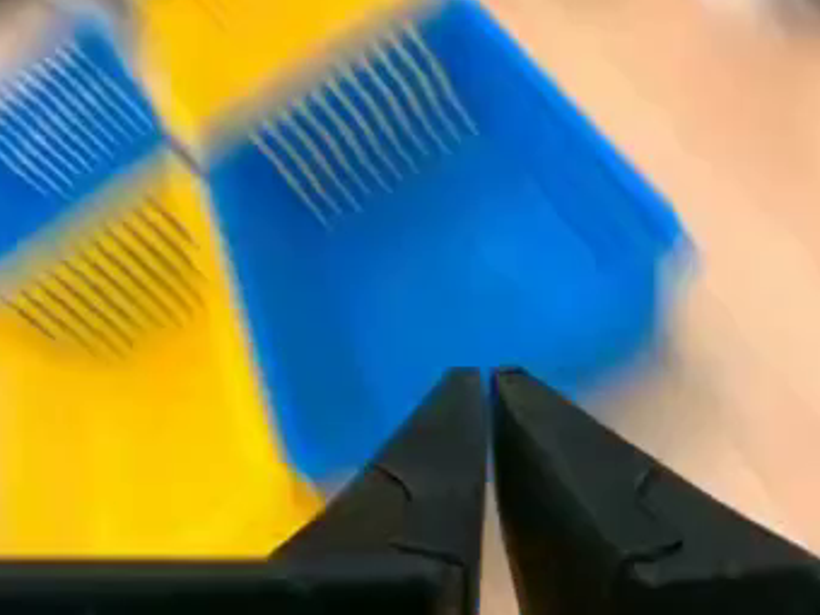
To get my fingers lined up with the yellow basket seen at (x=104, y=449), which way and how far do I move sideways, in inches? left by 5.1 in
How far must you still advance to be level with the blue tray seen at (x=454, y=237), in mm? 172 mm
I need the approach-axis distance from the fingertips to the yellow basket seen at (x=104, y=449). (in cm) 16.5 cm
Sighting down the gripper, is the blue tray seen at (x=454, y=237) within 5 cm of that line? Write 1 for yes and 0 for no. 1
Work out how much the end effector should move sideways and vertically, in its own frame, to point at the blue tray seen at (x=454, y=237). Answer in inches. right by 0.2 in; down by 1.3 in
